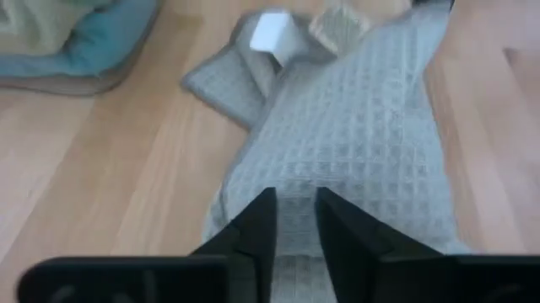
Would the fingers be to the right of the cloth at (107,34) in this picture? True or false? True.
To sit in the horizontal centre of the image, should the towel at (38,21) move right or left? right
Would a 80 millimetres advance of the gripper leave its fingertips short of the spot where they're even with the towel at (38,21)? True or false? False.
